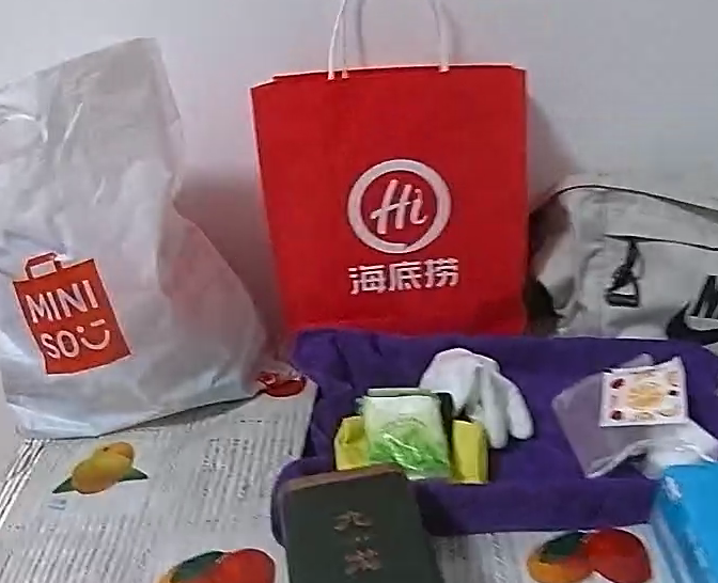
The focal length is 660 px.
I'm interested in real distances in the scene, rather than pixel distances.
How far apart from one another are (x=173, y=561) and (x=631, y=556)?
1.025ft

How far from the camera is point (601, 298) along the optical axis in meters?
0.583

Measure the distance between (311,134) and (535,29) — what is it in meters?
0.268

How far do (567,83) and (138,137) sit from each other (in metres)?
0.425

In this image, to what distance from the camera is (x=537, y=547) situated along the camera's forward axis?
391 millimetres

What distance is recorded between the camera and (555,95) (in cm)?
65.5

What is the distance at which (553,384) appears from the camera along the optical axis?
0.563 m

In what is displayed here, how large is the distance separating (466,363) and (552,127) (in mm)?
322

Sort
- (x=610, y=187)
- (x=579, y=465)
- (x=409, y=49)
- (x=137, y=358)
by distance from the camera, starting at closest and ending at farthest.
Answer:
(x=579, y=465)
(x=137, y=358)
(x=610, y=187)
(x=409, y=49)

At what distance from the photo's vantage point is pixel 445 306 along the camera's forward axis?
605 millimetres

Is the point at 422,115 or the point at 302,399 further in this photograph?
the point at 302,399

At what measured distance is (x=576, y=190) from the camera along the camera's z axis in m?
0.591

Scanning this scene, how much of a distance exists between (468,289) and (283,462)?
23.0cm

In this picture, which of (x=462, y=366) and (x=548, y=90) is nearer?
(x=462, y=366)

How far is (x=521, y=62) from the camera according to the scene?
2.108ft

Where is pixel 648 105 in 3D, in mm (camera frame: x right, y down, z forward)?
(300, -223, 658)

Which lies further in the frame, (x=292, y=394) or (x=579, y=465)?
(x=292, y=394)

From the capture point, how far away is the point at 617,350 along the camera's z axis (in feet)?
1.862

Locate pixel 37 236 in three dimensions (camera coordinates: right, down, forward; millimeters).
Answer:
(-247, -58, 469)

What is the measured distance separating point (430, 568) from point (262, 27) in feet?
1.739

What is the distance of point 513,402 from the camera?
484 millimetres

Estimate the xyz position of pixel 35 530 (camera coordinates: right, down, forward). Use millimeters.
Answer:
(-266, 169, 458)

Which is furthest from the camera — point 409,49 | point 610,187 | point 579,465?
point 409,49
